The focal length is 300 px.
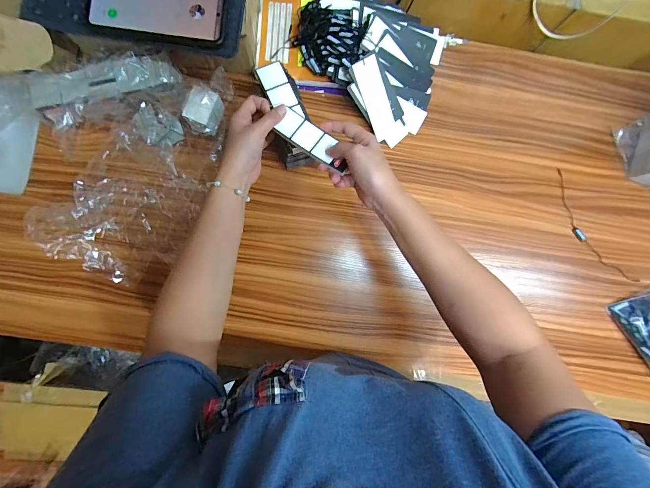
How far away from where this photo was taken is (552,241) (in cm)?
52.1

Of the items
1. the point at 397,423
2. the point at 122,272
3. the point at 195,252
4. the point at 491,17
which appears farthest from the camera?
the point at 491,17

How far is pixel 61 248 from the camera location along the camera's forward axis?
41.7 cm

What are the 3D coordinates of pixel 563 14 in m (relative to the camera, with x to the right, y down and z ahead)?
(0.384, -0.370, 0.485)

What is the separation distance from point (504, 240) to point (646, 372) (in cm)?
33.3

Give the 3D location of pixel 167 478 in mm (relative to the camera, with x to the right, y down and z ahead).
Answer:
(-88, 131, 168)

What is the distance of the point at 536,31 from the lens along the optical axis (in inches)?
20.07

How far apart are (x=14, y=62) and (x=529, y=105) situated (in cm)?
76.3

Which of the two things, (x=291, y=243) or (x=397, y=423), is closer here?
(x=397, y=423)

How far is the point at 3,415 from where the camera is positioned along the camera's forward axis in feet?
1.496

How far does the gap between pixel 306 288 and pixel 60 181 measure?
0.429 m

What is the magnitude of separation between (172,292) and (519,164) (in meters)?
0.585

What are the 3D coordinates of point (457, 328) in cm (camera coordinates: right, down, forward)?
(14.4, 9.2, 32.7)

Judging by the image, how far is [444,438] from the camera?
204 mm

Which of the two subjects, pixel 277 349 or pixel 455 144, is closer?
pixel 277 349

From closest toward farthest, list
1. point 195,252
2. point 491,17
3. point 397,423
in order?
point 397,423 < point 195,252 < point 491,17

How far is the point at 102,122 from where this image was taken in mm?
472

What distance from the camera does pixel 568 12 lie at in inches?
18.95

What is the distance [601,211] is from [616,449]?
0.473 m

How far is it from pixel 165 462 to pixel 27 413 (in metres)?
0.463

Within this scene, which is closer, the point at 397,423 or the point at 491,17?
the point at 397,423

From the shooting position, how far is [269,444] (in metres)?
0.181

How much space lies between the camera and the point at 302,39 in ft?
1.595
